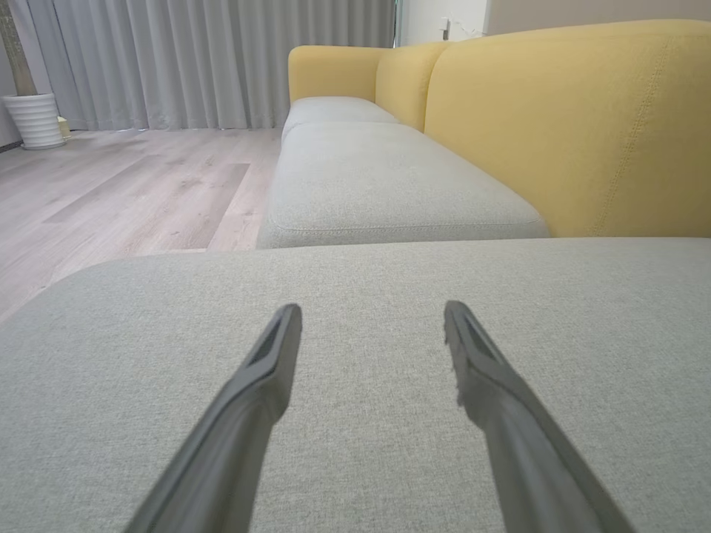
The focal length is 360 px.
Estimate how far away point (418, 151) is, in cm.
101.2
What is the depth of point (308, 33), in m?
3.196
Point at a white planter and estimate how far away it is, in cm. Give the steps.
Location: (35, 120)
Edges: (17, 127), (58, 110)
Apparent size = √((58 − 17)² + (127 − 110)²) = 44 px
Real size ≈ 30.2 cm
Depth = focal length × real size / apparent size = 360 × 30.2 / 44 = 247.1 cm
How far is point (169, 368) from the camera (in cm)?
27.8
